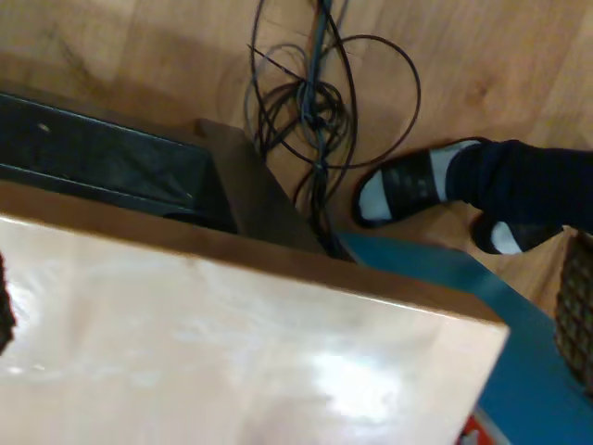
(1) What's the distance from my viewpoint to the spot at (x=460, y=316), in millimeters? Leave out the unit.
Solution: 310
(2) Compare the depth of the spot at (x=71, y=312) and the spot at (x=330, y=164); which is closer to the camera?
Solution: spot at (x=71, y=312)
(3) Which one is closer to the lens, the spot at (x=56, y=367) or the spot at (x=326, y=120), in this image?
Solution: spot at (x=56, y=367)
(4) Please identify which of the spot at (x=137, y=69) and the spot at (x=107, y=372) is nearest the camera.
Solution: spot at (x=107, y=372)
(5) Estimate the true distance between the spot at (x=137, y=69) and the spot at (x=330, y=164). Report lengths in millimeters. Leave out the unit.
Solution: 319
(6) Report the point-to-point distance between the spot at (x=326, y=120) and the spot at (x=460, y=316). Report lengths in millimeters. Leave out the unit.
Solution: 603
(7) How far off is the spot at (x=71, y=312) from the spot at (x=56, y=367), in millimeters? Leave out the unit.
Solution: 30
